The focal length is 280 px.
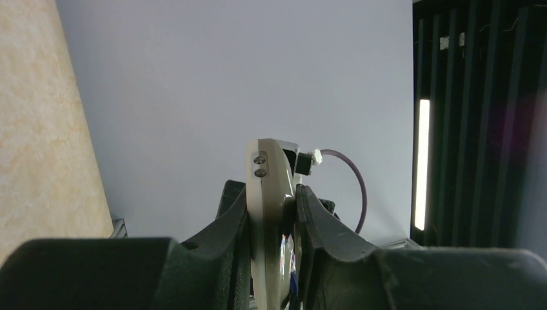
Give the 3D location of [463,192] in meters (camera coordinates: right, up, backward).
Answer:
(1.398, -0.279, -2.081)

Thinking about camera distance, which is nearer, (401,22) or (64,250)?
(64,250)

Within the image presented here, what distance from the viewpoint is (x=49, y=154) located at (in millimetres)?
468

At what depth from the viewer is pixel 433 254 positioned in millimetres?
33

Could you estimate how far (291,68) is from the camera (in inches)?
30.85

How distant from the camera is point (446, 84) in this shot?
2116mm

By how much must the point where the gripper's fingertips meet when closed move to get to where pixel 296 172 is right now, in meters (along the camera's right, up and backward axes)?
(0.021, -0.001, -0.167)

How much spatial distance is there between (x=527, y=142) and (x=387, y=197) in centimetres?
128.4

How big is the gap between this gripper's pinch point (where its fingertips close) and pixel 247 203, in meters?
0.037

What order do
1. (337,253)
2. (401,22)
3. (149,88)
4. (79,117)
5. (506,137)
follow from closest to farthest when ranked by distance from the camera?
(337,253) → (79,117) → (149,88) → (401,22) → (506,137)

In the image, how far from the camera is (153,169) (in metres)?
0.754

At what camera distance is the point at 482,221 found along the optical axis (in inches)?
77.21

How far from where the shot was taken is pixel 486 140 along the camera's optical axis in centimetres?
182.9

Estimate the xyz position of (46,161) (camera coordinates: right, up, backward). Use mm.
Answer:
(-382, -10, -454)

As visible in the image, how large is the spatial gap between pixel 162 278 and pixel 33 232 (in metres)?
0.512

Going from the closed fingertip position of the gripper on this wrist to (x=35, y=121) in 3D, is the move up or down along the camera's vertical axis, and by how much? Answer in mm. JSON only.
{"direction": "up", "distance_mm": 74}

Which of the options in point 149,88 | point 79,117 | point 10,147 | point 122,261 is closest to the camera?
point 122,261

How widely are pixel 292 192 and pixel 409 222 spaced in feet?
3.406

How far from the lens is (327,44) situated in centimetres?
79.2

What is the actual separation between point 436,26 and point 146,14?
215.1 cm

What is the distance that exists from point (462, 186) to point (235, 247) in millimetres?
2445

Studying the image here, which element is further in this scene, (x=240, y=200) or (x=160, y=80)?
(x=160, y=80)

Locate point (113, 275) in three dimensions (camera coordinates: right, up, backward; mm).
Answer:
(-18, -13, -31)

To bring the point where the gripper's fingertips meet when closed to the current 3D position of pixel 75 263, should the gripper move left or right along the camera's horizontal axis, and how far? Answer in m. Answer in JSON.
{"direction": "left", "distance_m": 0.023}

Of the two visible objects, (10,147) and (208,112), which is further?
(208,112)

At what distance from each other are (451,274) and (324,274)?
4.1 centimetres

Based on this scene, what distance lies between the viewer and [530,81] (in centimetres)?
156.1
